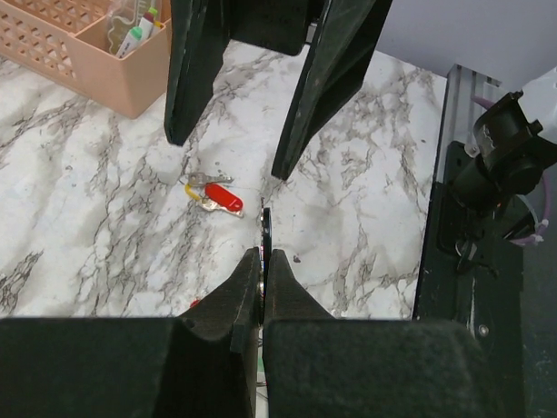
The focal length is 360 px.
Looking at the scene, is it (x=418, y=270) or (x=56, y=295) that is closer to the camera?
(x=56, y=295)

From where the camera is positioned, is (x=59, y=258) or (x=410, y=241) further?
(x=410, y=241)

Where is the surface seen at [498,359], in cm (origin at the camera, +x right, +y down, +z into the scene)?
(23.5, 16.0, 37.1)

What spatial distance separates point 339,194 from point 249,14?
30.0 cm

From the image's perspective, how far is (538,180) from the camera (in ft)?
1.250

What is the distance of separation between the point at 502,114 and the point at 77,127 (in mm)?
488

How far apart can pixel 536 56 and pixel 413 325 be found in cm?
74.5

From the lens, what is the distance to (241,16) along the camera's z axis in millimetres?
182

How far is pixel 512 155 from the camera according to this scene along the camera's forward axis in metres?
0.367

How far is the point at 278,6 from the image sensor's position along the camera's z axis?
172 mm

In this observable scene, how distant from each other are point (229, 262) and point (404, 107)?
1.272 ft

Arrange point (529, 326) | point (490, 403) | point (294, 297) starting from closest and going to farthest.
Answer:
point (490, 403)
point (294, 297)
point (529, 326)

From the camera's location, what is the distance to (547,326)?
1.317 feet

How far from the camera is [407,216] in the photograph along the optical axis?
0.453m

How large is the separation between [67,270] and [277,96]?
1.164 feet

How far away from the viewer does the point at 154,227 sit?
383 millimetres

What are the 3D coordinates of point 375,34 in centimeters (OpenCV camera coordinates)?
(4.5, -8.0, 16.3)

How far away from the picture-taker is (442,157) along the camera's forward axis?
1.709 ft

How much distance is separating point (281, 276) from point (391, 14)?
0.661 meters

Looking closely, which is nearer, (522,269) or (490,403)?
(490,403)

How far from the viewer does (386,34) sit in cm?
65.5

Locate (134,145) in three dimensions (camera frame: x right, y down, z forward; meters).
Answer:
(-0.175, -0.077, 0.434)

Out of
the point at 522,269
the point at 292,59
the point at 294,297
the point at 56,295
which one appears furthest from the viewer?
the point at 292,59
